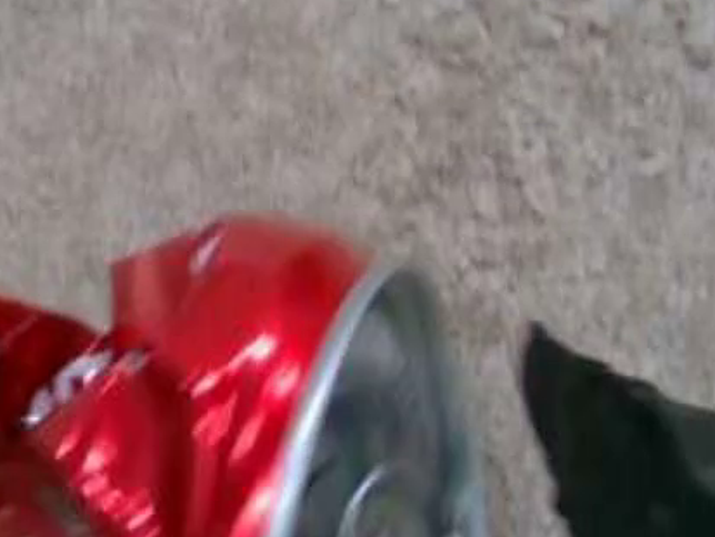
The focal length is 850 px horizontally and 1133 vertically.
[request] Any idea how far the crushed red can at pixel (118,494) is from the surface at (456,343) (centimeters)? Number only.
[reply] 7.5
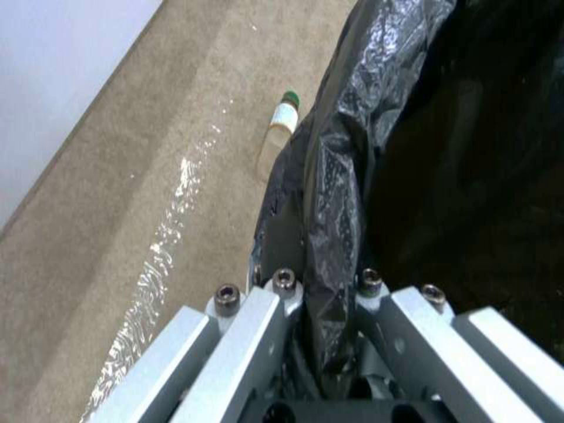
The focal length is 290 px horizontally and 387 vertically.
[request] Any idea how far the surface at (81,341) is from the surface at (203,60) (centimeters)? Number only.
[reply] 48.8
